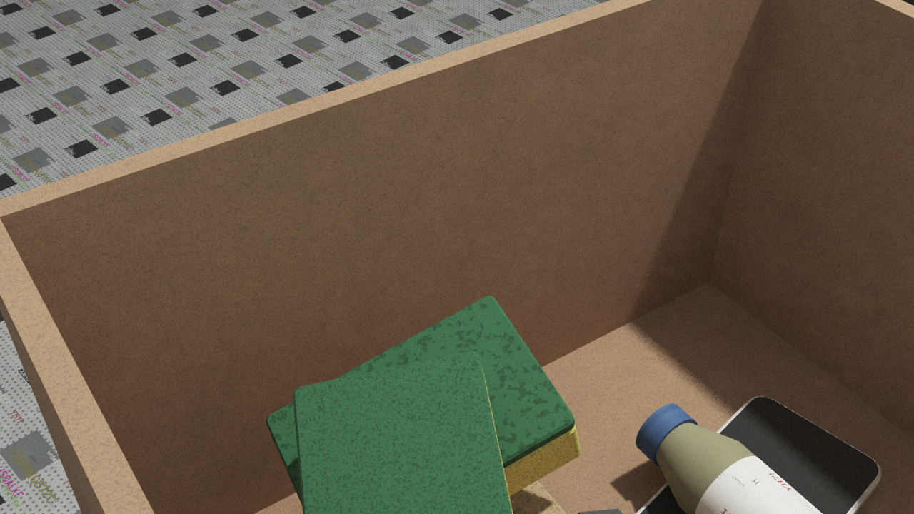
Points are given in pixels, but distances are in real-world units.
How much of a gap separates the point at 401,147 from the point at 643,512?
220mm

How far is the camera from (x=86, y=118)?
6.608 ft

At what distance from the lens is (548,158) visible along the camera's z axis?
0.483 metres

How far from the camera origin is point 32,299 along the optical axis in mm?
307

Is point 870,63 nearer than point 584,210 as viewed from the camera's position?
Yes

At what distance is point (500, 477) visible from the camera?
1.043 ft

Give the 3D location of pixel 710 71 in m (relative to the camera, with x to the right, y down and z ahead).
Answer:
(0.131, -0.096, 0.519)

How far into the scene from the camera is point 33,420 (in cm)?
141.3

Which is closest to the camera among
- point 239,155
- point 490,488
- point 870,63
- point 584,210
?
point 490,488

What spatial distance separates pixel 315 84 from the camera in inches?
83.31

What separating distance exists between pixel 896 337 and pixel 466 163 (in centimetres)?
25.2

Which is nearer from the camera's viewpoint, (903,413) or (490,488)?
(490,488)

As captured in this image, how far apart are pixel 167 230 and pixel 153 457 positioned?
0.119m

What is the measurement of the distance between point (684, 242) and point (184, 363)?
310 mm

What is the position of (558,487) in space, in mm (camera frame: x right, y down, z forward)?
(52, 119, 518)

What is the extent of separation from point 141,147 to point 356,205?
5.318 ft

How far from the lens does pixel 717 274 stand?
0.630 meters

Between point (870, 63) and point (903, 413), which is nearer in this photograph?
point (870, 63)

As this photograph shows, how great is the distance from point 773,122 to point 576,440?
0.254 meters

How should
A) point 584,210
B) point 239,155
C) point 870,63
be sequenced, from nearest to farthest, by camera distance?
point 239,155 → point 870,63 → point 584,210

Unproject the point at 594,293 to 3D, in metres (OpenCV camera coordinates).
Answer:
(0.078, 0.021, 0.571)

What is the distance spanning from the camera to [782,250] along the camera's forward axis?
574 mm

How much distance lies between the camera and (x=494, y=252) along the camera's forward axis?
499mm
